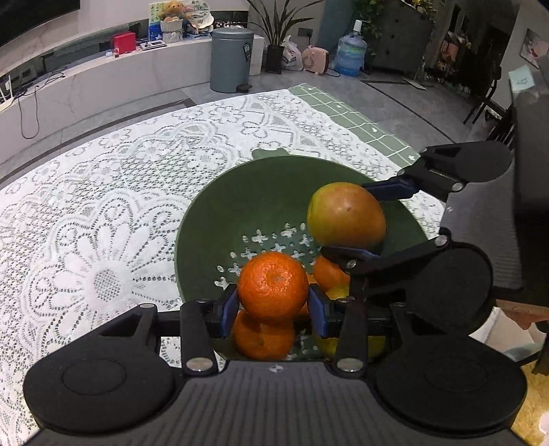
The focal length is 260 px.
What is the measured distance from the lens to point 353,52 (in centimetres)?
181.7

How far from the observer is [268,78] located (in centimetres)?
163.5

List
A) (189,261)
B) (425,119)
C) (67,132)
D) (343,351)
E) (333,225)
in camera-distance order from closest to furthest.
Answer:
1. (343,351)
2. (189,261)
3. (333,225)
4. (67,132)
5. (425,119)

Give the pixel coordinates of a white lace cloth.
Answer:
(103, 213)

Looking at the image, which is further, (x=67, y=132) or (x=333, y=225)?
(x=67, y=132)

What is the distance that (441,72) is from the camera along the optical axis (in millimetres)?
3188

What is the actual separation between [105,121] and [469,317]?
1575 mm

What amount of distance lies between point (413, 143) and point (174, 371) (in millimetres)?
1682

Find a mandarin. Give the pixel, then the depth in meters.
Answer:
[273, 285], 0.132 meters

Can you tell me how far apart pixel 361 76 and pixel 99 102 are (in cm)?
226.3

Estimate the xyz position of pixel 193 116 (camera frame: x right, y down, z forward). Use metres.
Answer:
(-0.145, -0.199, 0.404)

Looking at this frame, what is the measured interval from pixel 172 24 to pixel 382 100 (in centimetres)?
165.2

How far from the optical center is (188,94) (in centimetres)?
134.1

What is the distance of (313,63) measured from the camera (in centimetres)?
179.9

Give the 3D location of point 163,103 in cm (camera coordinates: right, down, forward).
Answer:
(-65.2, -73.1, 124.8)

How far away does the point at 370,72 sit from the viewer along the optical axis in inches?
86.34

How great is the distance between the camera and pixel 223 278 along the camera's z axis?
0.742 ft

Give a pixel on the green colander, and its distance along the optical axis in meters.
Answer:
(213, 220), 0.202 meters

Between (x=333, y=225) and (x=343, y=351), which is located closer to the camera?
(x=343, y=351)

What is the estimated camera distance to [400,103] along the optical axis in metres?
1.83
